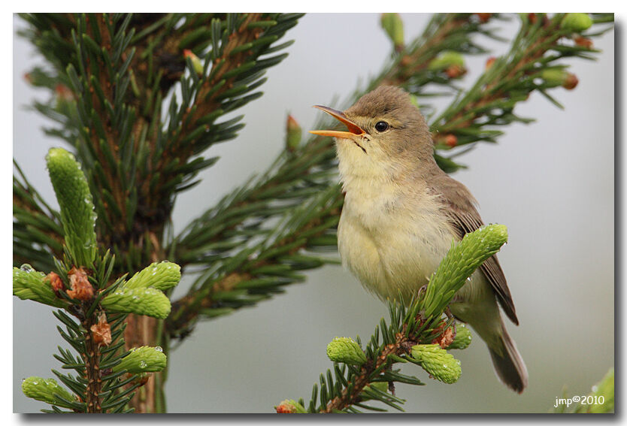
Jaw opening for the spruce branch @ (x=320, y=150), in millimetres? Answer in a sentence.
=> To fit around the spruce branch @ (x=320, y=150), the fingers should spread 42 mm.
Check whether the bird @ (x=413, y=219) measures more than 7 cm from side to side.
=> Nope.
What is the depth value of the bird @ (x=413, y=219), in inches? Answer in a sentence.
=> The depth of the bird @ (x=413, y=219) is 12.5 in.
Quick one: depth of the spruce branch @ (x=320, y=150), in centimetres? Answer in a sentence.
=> Seen from the camera, the spruce branch @ (x=320, y=150) lies at a depth of 33.4 cm.
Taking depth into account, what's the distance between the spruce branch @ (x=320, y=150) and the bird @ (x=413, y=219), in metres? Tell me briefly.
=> Straight-line distance, the spruce branch @ (x=320, y=150) to the bird @ (x=413, y=219): 0.044 m.
